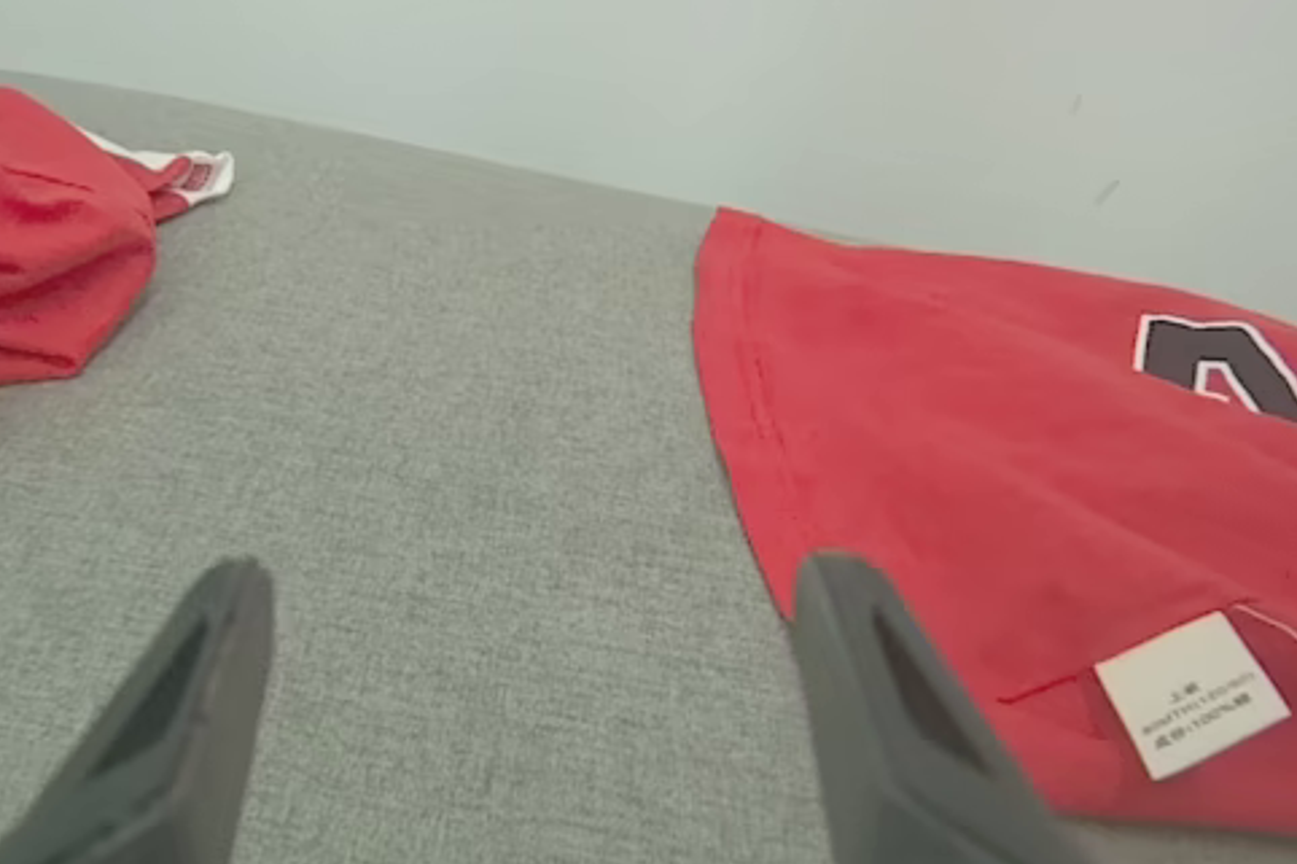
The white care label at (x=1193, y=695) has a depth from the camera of 234mm.
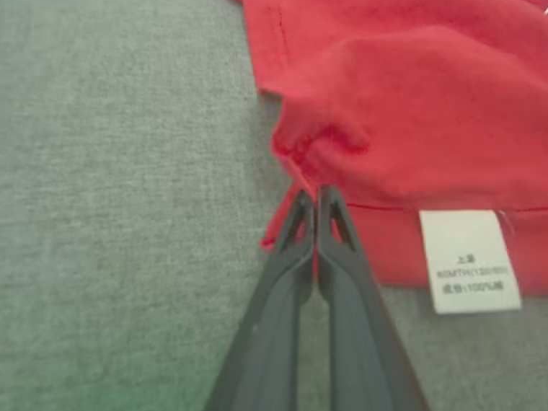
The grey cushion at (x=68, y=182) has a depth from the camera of 104mm.
